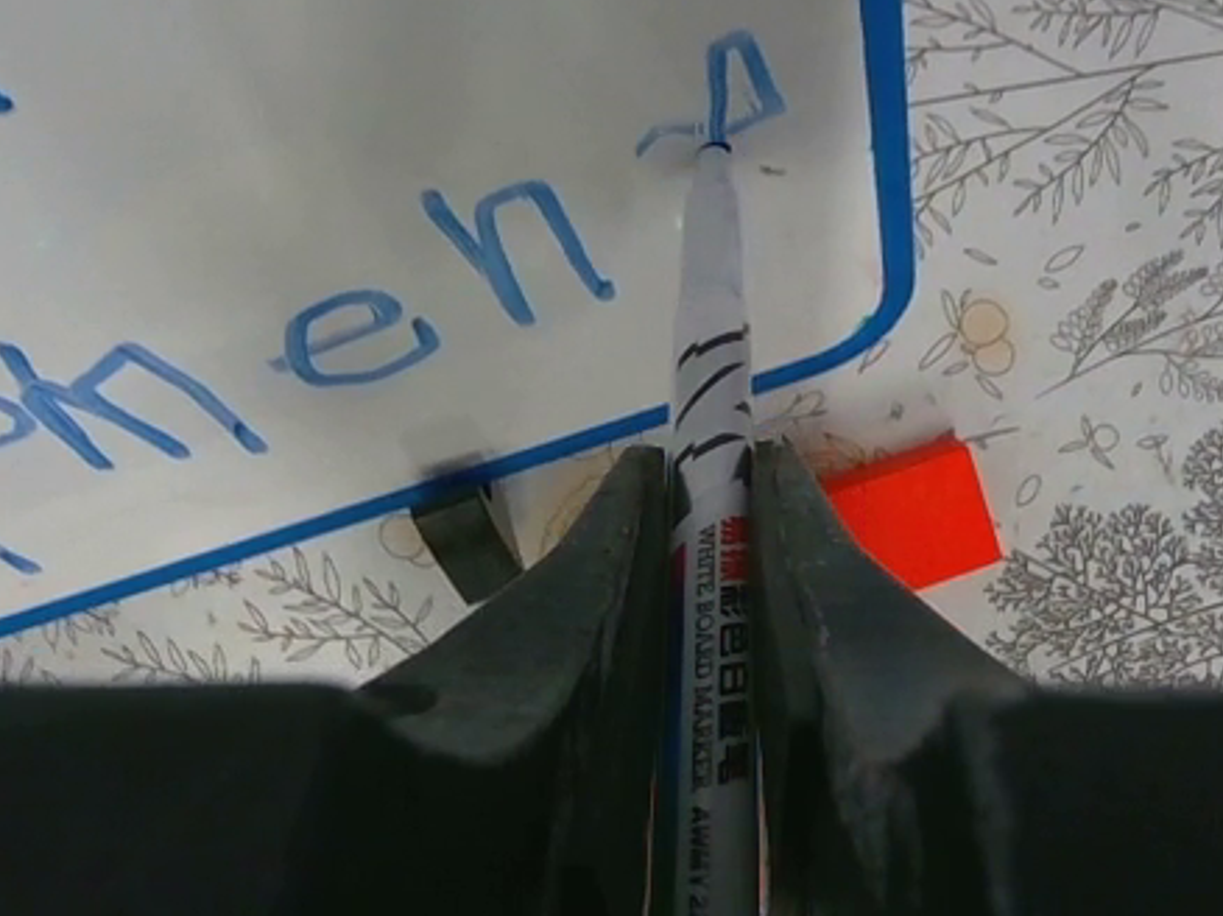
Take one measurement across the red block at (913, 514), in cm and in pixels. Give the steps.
True size ≈ 2.7 cm
Edges: (893, 456), (937, 582)
Size in the image = √((937 − 893)² + (582 − 456)²) = 133 px
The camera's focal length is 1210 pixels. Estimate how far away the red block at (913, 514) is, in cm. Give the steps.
Depth = focal length × true size / size in the image = 1210 × 2.7 / 133 = 24.6 cm
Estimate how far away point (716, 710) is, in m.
0.112
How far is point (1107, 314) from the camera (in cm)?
25.7
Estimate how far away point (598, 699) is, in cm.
7.7
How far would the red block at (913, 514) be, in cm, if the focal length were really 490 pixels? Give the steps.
Depth = focal length × true size / size in the image = 490 × 2.7 / 133 = 9.9 cm
